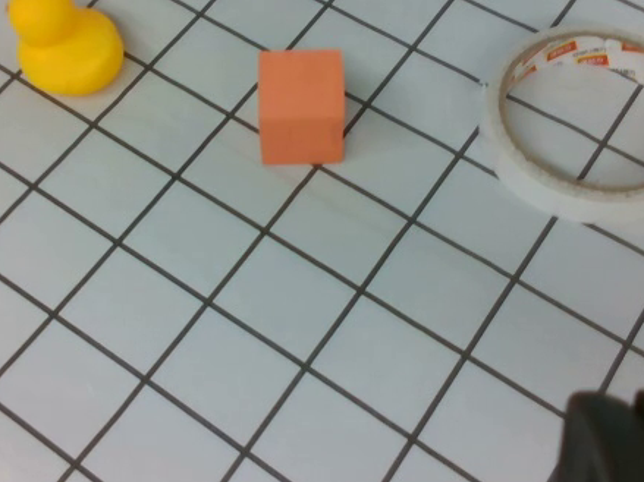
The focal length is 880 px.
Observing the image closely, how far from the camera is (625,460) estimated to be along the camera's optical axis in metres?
0.096

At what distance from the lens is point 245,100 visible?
0.411m

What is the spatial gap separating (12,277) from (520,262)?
0.212 meters

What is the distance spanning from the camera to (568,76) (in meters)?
0.421

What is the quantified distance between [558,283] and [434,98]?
0.337 feet

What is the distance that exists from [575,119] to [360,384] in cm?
16.2

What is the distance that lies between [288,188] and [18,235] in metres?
0.119

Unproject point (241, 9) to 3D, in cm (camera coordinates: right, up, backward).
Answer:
(-4.0, 11.6, -43.6)

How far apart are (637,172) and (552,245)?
0.181 feet

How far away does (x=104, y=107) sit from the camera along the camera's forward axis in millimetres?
407

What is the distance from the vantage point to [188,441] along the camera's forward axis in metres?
0.337

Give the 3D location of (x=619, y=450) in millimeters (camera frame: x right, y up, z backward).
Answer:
(31, -22, -98)

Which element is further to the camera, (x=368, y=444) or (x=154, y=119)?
(x=154, y=119)

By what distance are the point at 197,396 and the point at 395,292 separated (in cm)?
9.1

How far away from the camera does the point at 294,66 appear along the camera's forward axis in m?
0.374

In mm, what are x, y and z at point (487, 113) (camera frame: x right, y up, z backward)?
(73, 56, -394)

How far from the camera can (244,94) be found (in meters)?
0.412

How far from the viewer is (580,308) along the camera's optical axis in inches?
14.48

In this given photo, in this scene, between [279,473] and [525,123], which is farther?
[525,123]

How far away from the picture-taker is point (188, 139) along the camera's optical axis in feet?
1.312

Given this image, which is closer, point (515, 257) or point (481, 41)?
point (515, 257)
